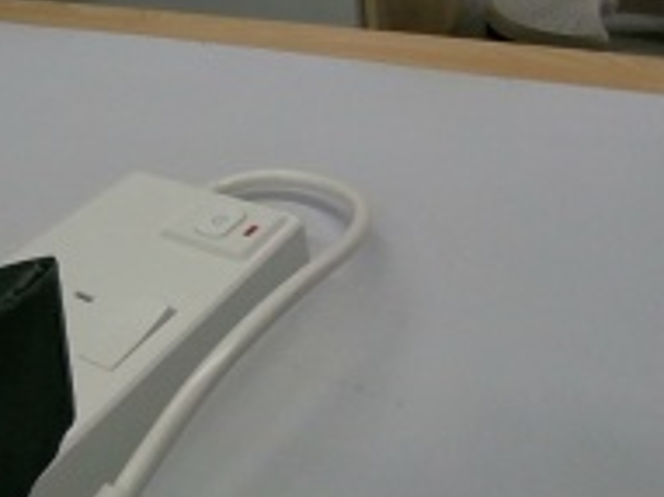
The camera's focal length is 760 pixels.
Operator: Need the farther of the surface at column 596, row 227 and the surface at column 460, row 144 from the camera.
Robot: surface at column 460, row 144
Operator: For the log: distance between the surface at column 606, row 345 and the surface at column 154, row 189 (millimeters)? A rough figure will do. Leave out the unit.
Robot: 179
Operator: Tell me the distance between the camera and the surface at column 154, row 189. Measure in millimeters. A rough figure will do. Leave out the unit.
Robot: 302
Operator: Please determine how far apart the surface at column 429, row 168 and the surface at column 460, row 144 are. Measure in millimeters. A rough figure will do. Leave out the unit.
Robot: 27
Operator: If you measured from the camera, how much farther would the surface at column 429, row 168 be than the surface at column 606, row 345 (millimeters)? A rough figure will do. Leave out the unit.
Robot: 98
